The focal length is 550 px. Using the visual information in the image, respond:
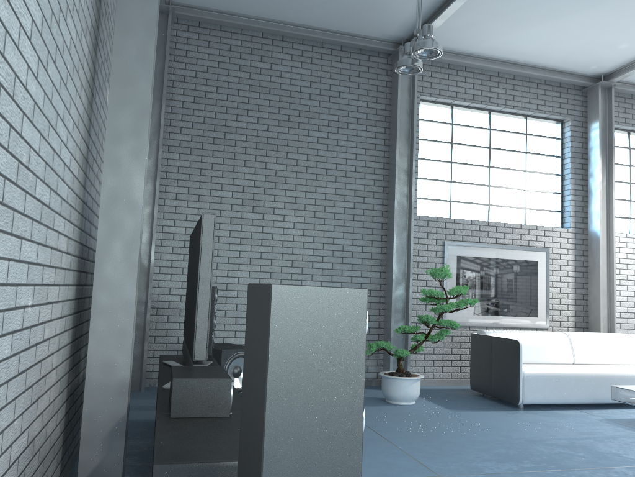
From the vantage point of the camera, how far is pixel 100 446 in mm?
2620

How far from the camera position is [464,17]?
585cm

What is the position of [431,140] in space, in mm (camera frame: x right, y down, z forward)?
(1445, -1233, 6944)

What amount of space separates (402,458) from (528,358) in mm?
2934

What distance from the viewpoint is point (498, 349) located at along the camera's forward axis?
5.57 meters

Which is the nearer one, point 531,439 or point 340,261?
point 531,439

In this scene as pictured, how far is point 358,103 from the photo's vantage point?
6519 millimetres

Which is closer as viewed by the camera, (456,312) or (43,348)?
(43,348)

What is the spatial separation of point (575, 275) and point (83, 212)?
6.28m

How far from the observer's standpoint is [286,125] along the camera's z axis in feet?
20.5

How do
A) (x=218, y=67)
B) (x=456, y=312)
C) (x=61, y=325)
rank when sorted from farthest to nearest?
(x=456, y=312)
(x=218, y=67)
(x=61, y=325)

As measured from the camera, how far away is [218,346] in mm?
5417

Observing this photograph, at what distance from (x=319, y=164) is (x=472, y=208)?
6.99 feet

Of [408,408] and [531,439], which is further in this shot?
[408,408]

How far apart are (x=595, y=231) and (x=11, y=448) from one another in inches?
275

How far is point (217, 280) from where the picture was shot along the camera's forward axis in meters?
5.91

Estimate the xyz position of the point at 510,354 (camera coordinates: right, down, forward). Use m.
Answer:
(1.89, 1.13, 5.37)

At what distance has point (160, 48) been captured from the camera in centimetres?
573

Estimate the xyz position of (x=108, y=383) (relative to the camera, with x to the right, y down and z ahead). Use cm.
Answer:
(-101, 70, 265)

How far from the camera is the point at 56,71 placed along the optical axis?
2.01 metres

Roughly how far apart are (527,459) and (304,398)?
3020mm

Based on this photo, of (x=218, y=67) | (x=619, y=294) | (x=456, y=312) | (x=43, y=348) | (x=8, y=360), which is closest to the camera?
(x=8, y=360)

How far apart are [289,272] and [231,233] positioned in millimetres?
775
